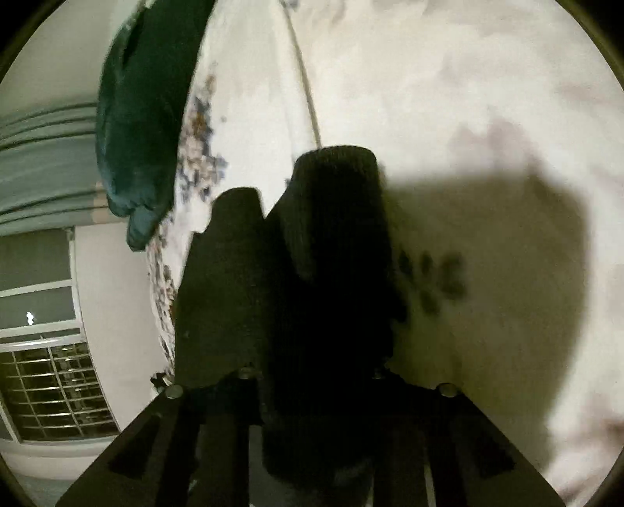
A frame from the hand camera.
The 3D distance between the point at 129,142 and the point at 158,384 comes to 904 mm.
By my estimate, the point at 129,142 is 260 mm from the camera.
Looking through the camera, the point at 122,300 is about 978 mm away.
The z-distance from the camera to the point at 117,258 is 982 mm.
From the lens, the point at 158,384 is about 747 mm away.
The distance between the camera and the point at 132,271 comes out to 1030 mm.
